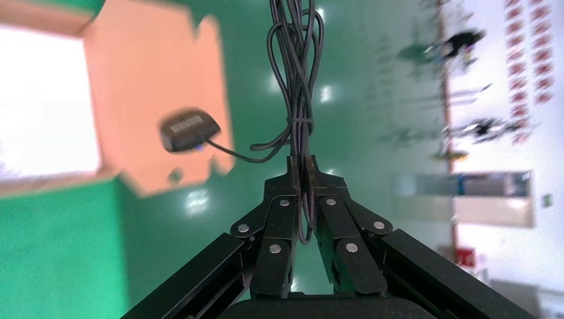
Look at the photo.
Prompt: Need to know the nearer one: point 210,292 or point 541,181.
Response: Point 210,292

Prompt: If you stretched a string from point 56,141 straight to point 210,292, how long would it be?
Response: 17.6in

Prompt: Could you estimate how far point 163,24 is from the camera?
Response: 19.1in

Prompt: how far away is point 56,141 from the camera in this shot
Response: 16.0in

